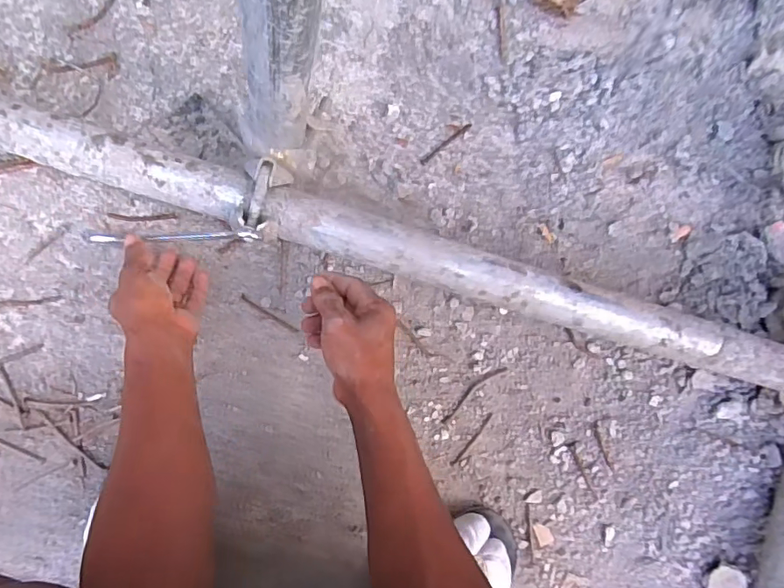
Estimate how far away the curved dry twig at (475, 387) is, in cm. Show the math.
Opposite edges: (441, 423), (505, 367)
True size ~ 9.9 cm
Size in pixels = sqrt((505 - 441)**2 + (423 - 367)**2) = 85 px
Focal length ~ 520 px
Distance from the camera = focal length * true size / size in pixels = 520 * 9.9 / 85 = 60.6 cm
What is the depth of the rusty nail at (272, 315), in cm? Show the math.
Opposite edges: (240, 297), (297, 333)
True size ~ 7.6 cm
Size in pixels = sqrt((297 - 240)**2 + (333 - 297)**2) = 67 px
Distance from the camera = focal length * true size / size in pixels = 520 * 7.6 / 67 = 59.0 cm
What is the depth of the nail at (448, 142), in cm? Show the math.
Opposite edges: (419, 162), (471, 123)
True size ~ 7.5 cm
Size in pixels = sqrt((471 - 419)**2 + (162 - 123)**2) = 65 px
Distance from the camera = focal length * true size / size in pixels = 520 * 7.5 / 65 = 60.0 cm
